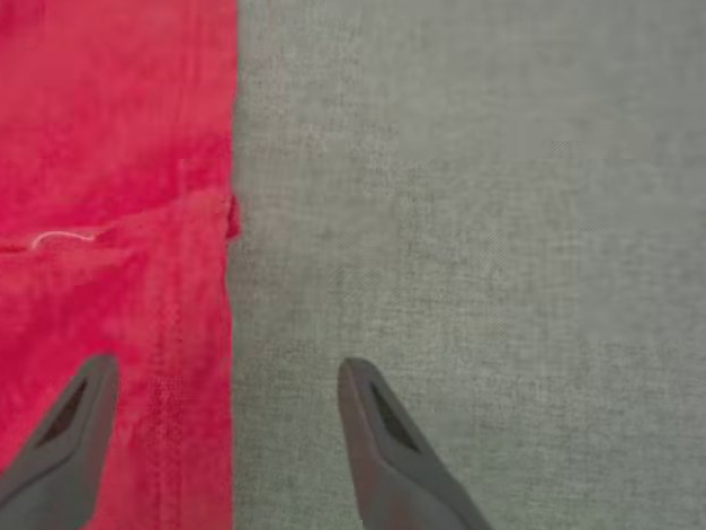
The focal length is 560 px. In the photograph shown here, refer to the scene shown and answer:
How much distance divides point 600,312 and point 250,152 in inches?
4.43

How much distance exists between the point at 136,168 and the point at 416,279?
0.089 m

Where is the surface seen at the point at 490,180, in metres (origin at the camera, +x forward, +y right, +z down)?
(0.186, 0.041, -0.026)

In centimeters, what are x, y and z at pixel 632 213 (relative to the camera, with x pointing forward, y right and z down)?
(19.1, 8.3, -1.5)

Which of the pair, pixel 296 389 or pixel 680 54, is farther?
pixel 680 54

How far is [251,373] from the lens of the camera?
6.06 inches

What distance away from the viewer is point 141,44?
17.2 cm

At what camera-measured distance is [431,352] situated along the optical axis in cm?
16.5

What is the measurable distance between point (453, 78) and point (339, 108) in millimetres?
41

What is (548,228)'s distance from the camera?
184 mm

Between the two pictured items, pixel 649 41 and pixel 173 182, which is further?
pixel 649 41

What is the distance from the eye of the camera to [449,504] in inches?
3.16

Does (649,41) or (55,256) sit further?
(649,41)

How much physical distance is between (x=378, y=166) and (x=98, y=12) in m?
0.108

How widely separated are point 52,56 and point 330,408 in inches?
5.61

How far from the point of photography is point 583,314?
17.7 cm

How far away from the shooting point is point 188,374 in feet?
0.448

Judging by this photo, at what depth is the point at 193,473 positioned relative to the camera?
13.3 cm

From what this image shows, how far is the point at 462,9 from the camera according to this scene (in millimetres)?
211

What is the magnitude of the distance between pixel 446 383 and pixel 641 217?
8.2 centimetres

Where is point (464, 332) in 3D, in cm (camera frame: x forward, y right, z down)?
(16.9, 3.1, 1.9)
